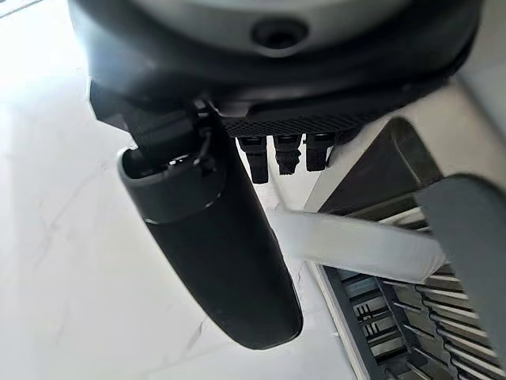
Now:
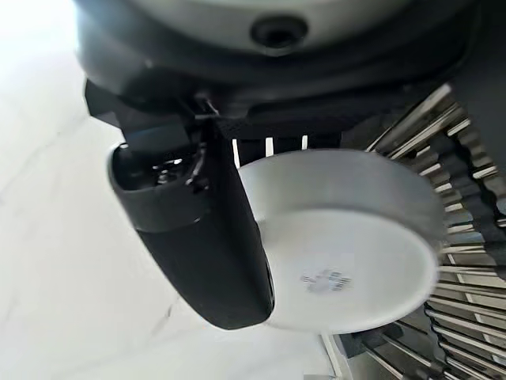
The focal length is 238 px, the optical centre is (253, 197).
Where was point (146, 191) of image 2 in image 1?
on the gripper
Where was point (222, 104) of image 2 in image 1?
on the gripper
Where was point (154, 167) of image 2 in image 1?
on the gripper
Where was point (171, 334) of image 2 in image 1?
[204, 348]
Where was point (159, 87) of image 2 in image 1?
on the gripper
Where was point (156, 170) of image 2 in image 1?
on the gripper
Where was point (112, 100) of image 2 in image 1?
on the gripper
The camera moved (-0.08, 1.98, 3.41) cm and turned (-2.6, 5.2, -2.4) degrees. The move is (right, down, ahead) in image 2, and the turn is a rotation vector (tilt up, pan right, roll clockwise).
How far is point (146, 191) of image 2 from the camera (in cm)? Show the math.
In image 1: it moves with the camera, so can't triangulate
Depth ≈ 5.4 cm
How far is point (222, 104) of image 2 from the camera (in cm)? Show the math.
In image 1: it moves with the camera, so can't triangulate
Depth ≈ 5.1 cm
